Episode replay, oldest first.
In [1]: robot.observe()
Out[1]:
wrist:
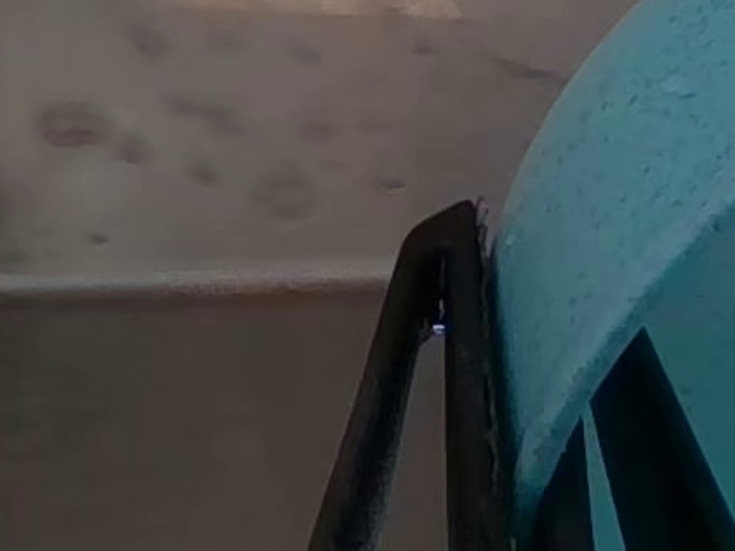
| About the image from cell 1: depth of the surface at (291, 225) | 0.519 metres |
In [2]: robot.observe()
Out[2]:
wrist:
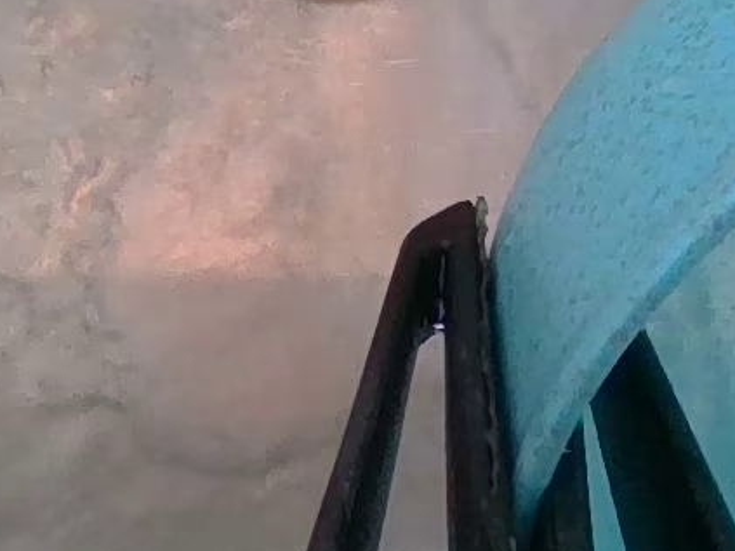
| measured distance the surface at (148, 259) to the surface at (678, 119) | 0.315 metres |
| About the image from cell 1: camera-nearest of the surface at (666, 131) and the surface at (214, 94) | the surface at (666, 131) |
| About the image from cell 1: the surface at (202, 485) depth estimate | 0.370 metres |
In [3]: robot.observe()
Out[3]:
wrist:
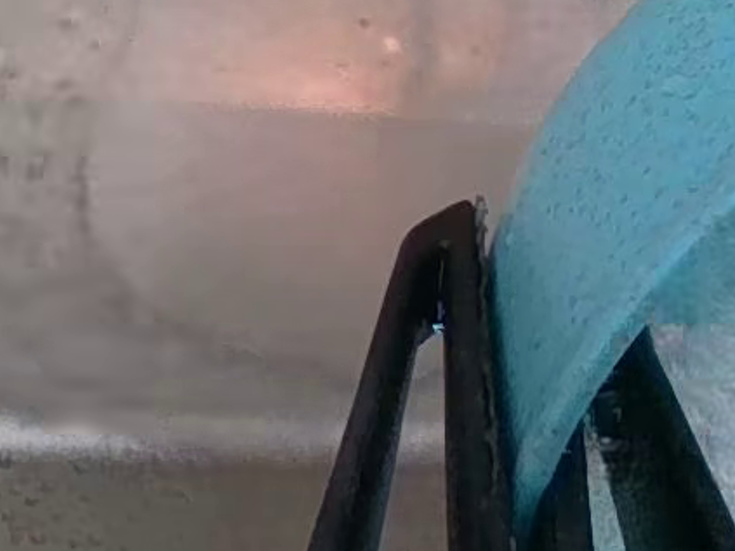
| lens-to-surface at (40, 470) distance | 0.369 metres |
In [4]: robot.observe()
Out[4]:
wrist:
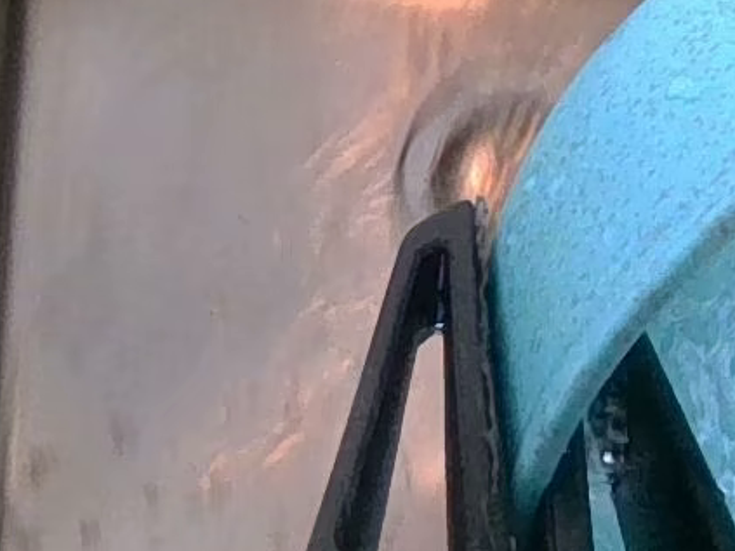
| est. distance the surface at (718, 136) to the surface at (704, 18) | 0.016 metres |
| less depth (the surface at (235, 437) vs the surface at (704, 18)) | the surface at (704, 18) |
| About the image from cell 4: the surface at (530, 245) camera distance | 0.104 metres |
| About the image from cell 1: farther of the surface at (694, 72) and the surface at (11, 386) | the surface at (11, 386) |
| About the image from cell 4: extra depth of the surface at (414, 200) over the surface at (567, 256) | 0.485 metres |
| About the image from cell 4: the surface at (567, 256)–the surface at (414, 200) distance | 0.486 metres |
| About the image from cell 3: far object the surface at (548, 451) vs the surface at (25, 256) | the surface at (25, 256) |
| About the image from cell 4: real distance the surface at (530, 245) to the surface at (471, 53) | 0.497 metres |
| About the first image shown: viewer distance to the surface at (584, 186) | 0.098 metres |
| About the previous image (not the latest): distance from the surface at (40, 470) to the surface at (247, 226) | 0.105 metres |
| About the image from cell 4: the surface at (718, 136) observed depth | 0.083 metres |
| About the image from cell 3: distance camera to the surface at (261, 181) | 0.386 metres |
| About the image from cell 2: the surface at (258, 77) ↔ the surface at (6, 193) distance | 0.091 metres |
